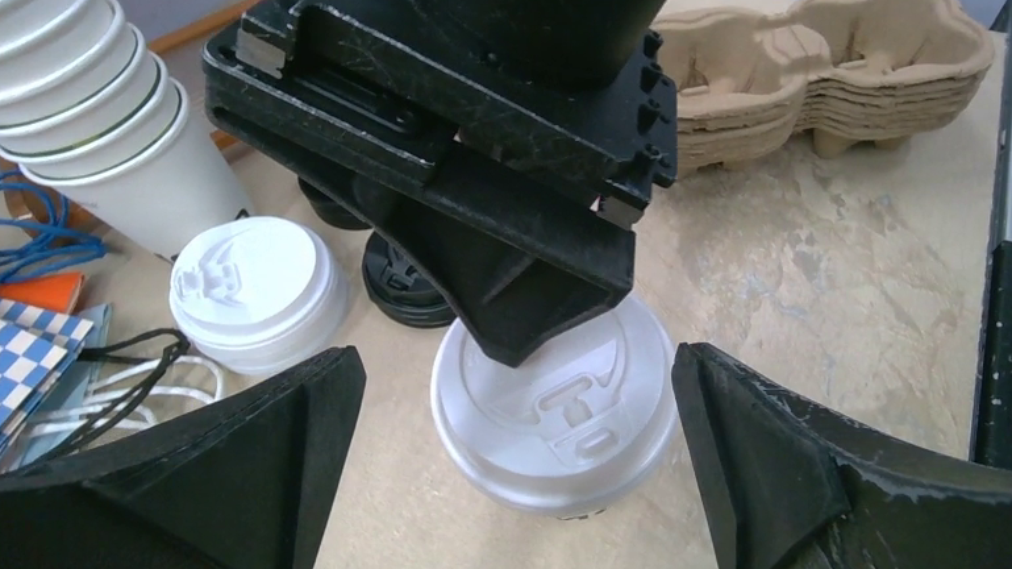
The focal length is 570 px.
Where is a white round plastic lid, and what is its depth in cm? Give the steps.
Location: (248, 277)
Edge pixels: (171, 275), (325, 275)
Size in pixels = 325 - 171 = 154 px
True size ≈ 8.2 cm
Depth = focal length · true size / size in pixels = 570 · 8.2 / 154 = 30.4 cm
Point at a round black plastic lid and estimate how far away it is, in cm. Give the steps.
Location: (411, 302)
Edge pixels: (364, 255), (437, 327)
Size in pixels = √((437 - 364)² + (327 - 255)²) = 103 px
True size ≈ 6.4 cm
Depth = focal length · true size / size in pixels = 570 · 6.4 / 103 = 35.4 cm
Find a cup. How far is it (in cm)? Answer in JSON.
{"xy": [170, 194], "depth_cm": 31.5}
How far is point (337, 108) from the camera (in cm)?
11.2
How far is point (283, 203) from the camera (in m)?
0.409
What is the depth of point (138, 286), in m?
0.378
